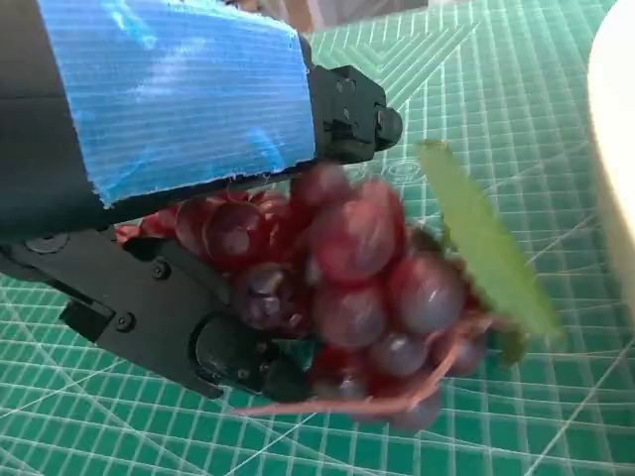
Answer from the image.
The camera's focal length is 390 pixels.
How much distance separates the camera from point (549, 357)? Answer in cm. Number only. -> 11
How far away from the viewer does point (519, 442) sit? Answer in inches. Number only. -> 4
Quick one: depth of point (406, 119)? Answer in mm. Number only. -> 212
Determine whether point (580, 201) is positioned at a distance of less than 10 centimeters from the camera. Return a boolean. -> False
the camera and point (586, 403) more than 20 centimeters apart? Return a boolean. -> False
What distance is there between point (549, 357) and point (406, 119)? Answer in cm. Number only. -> 14
